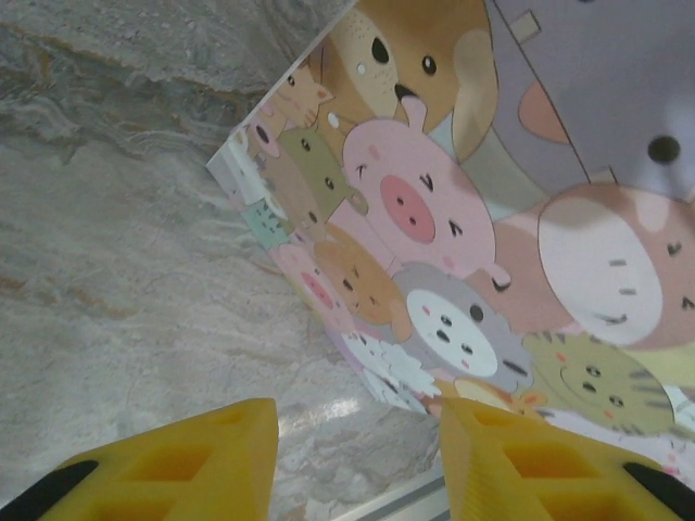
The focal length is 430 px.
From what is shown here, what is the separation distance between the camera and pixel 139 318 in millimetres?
244

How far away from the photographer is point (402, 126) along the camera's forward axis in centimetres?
12.7

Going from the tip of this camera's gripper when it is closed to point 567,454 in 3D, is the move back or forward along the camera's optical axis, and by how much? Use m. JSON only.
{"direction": "back", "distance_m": 0.025}

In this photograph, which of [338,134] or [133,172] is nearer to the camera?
[338,134]

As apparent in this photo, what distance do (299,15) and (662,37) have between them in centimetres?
29.2

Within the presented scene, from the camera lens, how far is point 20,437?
0.696 ft

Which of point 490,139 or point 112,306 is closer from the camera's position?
point 490,139

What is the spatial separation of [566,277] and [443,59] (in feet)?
0.22

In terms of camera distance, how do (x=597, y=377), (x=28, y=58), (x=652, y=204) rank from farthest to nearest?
(x=28, y=58) → (x=597, y=377) → (x=652, y=204)

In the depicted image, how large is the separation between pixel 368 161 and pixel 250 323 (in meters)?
0.17

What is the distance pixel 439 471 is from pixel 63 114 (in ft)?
1.20

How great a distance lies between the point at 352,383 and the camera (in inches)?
12.42

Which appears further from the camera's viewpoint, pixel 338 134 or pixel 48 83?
pixel 48 83

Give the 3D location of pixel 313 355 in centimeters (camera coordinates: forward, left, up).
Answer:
(30.0, 2.8, -6.6)

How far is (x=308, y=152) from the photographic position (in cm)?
17.3

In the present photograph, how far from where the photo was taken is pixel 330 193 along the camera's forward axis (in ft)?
0.59

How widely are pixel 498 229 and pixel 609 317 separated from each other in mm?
39

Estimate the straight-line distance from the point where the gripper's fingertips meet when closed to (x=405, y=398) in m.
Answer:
0.20

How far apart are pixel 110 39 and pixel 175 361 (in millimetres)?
192

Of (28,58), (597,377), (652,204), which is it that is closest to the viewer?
(652,204)

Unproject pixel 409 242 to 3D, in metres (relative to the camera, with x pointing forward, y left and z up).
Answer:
(0.159, -0.021, 0.007)

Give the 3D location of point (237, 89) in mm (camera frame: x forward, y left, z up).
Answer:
(282, 77, 114)

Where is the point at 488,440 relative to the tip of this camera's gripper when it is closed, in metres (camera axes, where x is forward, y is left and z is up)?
(-0.023, -0.021, 0.006)

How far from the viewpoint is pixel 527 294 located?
13.4 centimetres

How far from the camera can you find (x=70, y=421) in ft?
0.73

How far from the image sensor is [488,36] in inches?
3.66

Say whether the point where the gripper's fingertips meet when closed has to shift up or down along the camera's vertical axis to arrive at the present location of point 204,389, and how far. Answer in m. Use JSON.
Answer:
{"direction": "down", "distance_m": 0.044}
